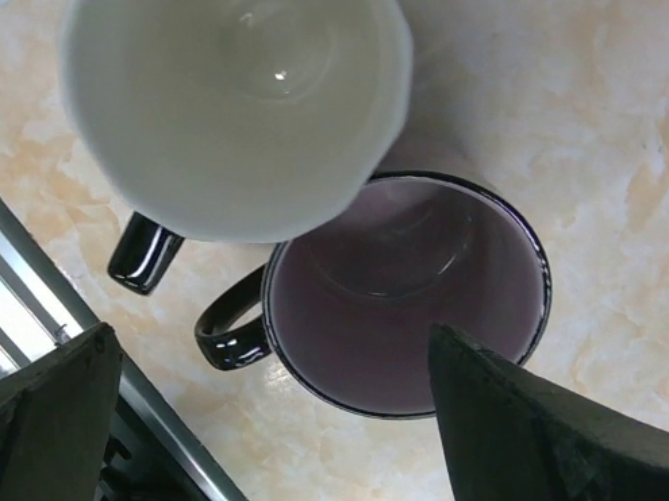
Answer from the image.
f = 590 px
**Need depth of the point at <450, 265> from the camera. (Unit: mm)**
269 millimetres

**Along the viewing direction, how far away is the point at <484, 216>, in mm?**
245 millimetres

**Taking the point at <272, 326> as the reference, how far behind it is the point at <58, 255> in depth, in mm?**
86 millimetres

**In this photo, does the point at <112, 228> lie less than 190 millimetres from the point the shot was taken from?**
nope

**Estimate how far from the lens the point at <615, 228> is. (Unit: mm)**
267 millimetres

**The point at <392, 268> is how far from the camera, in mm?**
271 millimetres

